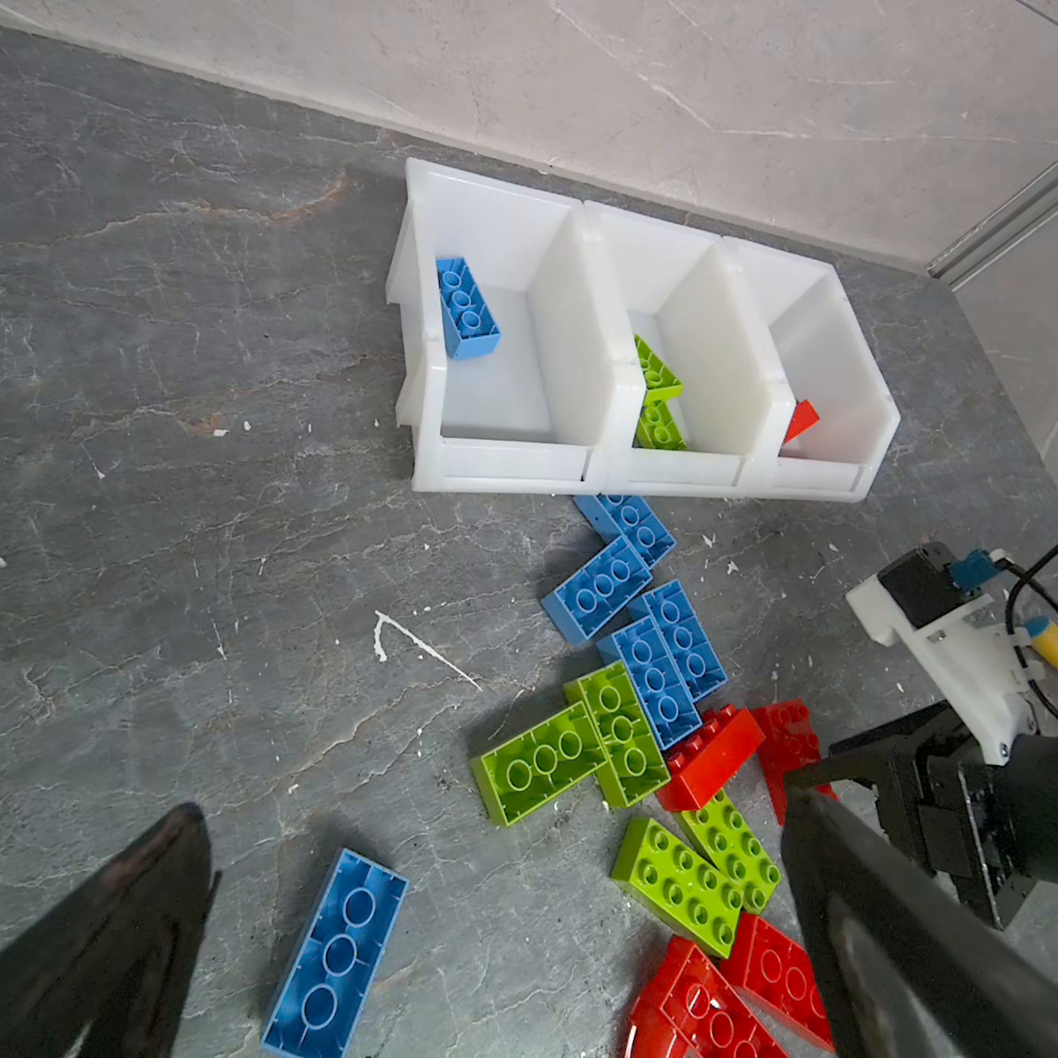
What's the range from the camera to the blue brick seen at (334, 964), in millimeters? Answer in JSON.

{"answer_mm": 236}

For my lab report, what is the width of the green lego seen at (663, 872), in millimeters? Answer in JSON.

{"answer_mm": 36}

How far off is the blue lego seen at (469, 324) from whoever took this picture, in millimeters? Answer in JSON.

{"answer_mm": 384}

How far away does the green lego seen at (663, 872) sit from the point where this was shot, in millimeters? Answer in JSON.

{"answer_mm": 300}

